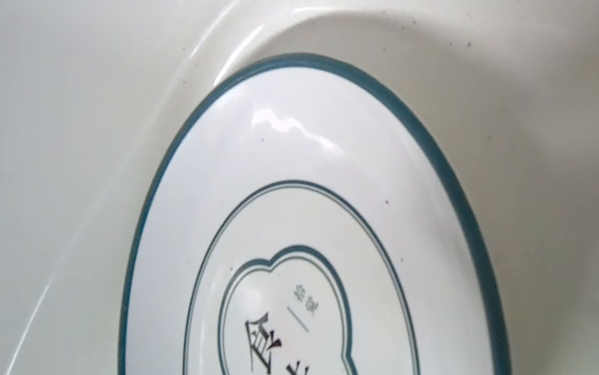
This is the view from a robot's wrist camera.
**Question:** Point (94, 129) vs point (288, 6): is the first one nearer the camera? Reply YES or NO.
**Answer:** NO

**Question:** Tell me which of point (196, 336) and point (381, 123) is more distant from the lens.
**Answer:** point (196, 336)

**Question:** Between point (218, 172) and point (529, 314), which is at greater depth?
**Answer:** point (218, 172)

**Question:** Has point (219, 102) got more than 400 mm of space between it and the camera? Reply YES or NO.
**Answer:** NO

**Question:** Estimate how far point (219, 102) lies from point (288, 6) in the physical scene. I need it in millimeters.
**Answer:** 44

**Question:** Find the real distance, not the image one, between point (381, 123) and point (94, 129). I need it in millimeters.
**Answer:** 127

